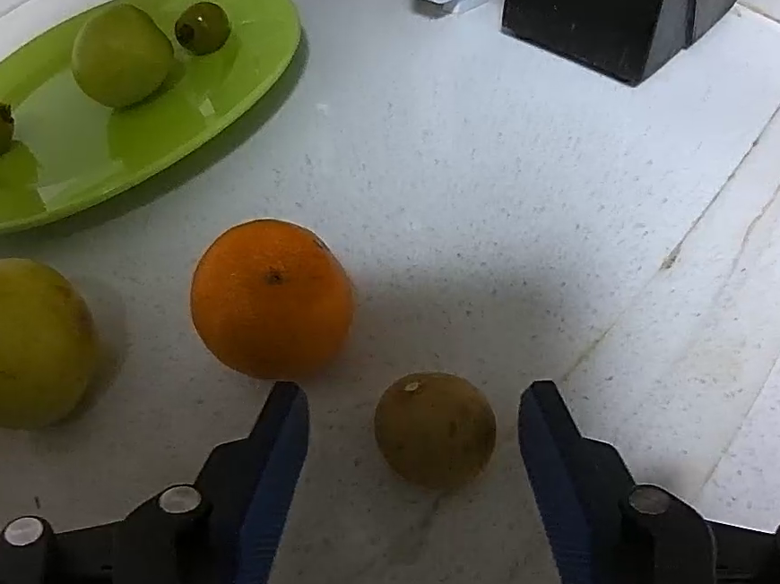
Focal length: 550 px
The green plate near x=79, y=152 sits, compared with the brownish-green fruit near x=432, y=419, to the left in the photo.
the on-screen vertical direction for getting the green plate near x=79, y=152 to the brownish-green fruit near x=432, y=419 is down
the depth move for the green plate near x=79, y=152 to reach the brownish-green fruit near x=432, y=419, relative to the camera, is closer
